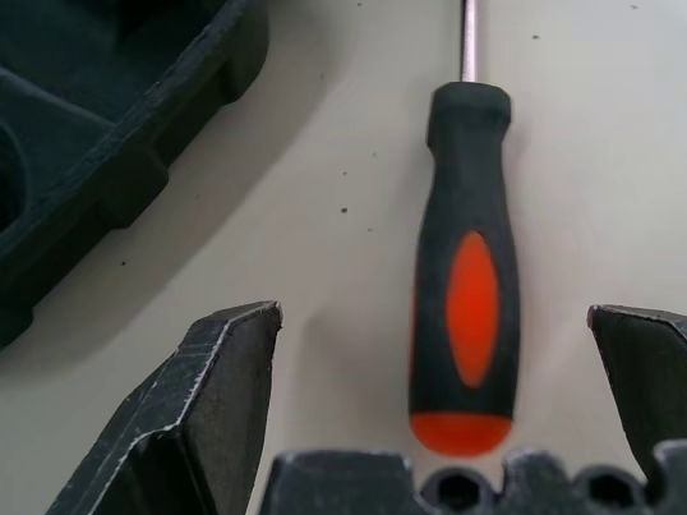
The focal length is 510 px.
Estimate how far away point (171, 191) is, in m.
0.126
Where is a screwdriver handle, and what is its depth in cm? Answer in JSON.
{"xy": [465, 288], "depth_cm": 11.3}
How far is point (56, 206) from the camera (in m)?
0.101
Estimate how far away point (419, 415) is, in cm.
10.9
